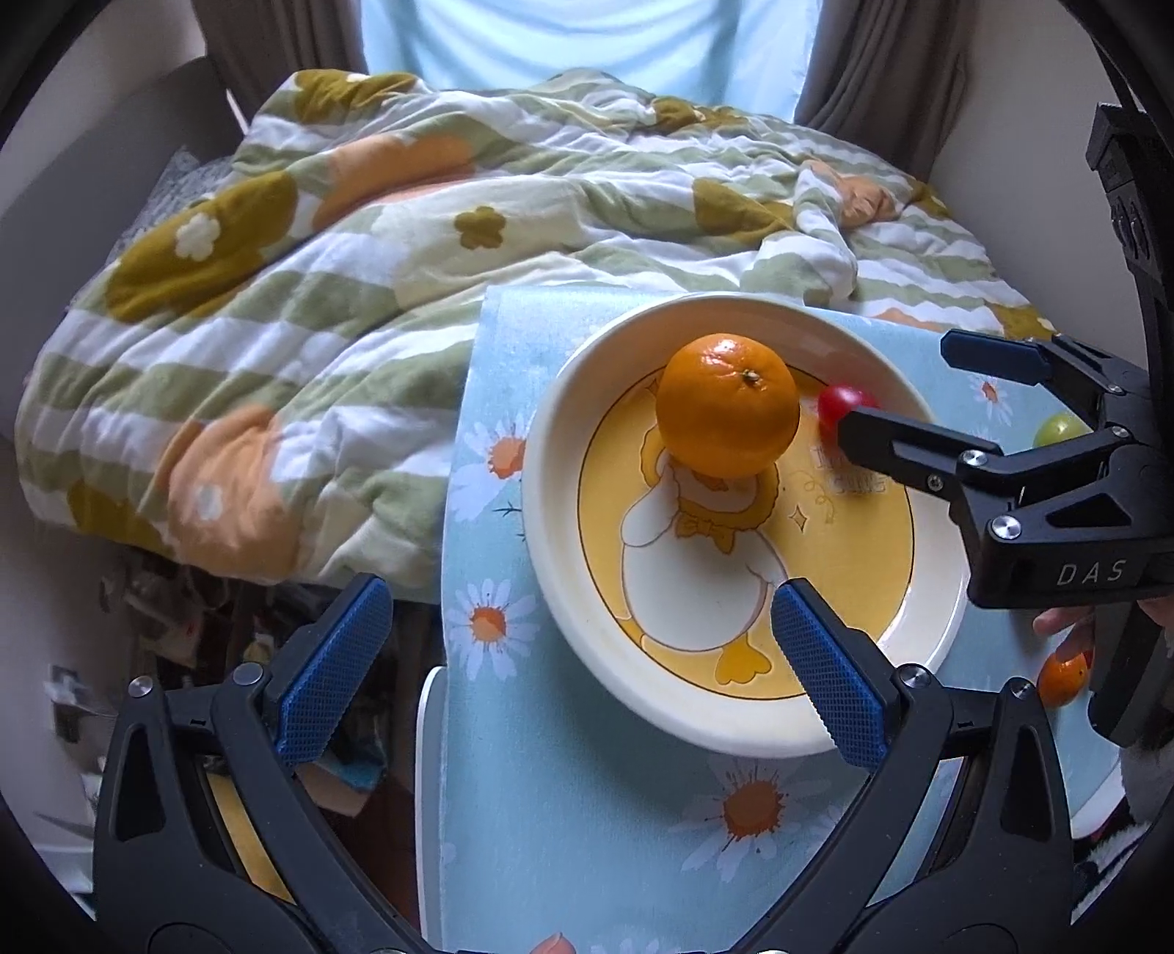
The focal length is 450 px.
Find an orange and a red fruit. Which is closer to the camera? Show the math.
Orange: pixel (727, 395), depth ≈ 15.4 cm
Red fruit: pixel (837, 398), depth ≈ 18.8 cm
Depths: 15.4 < 18.8
Closer to the camera: orange
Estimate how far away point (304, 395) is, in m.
0.445
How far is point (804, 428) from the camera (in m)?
0.204
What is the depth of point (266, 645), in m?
0.516
